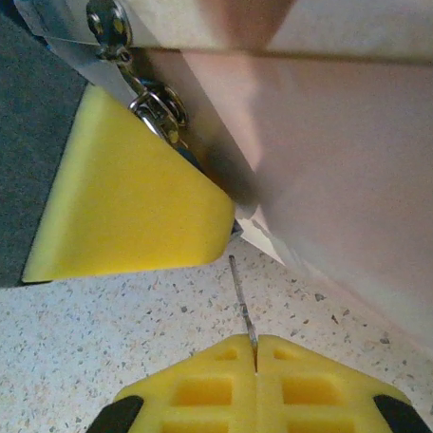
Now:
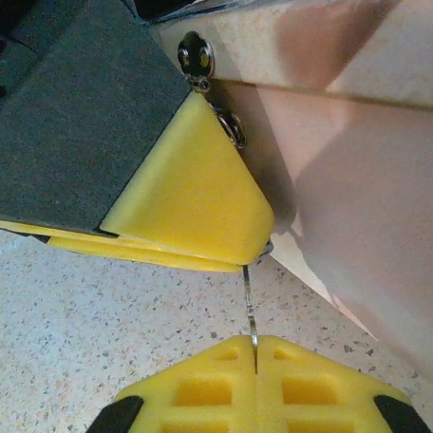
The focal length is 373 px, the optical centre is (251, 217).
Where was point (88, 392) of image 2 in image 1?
[66, 391]
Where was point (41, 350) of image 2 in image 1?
[17, 358]
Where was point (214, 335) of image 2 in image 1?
[184, 309]
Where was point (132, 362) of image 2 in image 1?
[106, 352]
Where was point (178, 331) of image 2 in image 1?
[150, 312]
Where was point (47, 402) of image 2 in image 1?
[27, 408]
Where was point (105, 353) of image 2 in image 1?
[80, 348]
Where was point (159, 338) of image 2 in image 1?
[130, 323]
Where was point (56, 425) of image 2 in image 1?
[38, 430]
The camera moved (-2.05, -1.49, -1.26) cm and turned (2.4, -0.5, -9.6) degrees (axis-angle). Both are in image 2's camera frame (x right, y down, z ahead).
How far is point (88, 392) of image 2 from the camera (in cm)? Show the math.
Same point in image 1: (66, 391)
Lens distortion: small
With the camera's turn undone = (66, 391) rotated by (-2.4, 0.5, 9.6) degrees = (39, 376)
Shift in x = 39 - 88 = -49 px
Pixels from centre = 39 - 251 = -212 px
Depth = (focal length * move right - pixels from centre * move ahead) / shift = (373 * (-2.05) - (-212) * (-1.26)) / (-49) = (-764.65 - 267.12) / (-49) = -1031.77 / (-49) = 21.1 cm
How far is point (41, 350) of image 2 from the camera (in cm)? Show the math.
Same point in image 1: (17, 358)
Lens distortion: small
With the camera's turn undone = (17, 358) rotated by (-2.4, 0.5, 9.6) degrees = (-4, 334)
Shift in x = -4 - 41 = -45 px
Pixels from centre = -4 - 251 = -255 px
Depth = (focal length * move right - pixels from centre * move ahead) / shift = (373 * (-2.05) - (-255) * (-1.26)) / (-45) = (-764.65 - 321.3) / (-45) = -1085.95 / (-45) = 24.1 cm
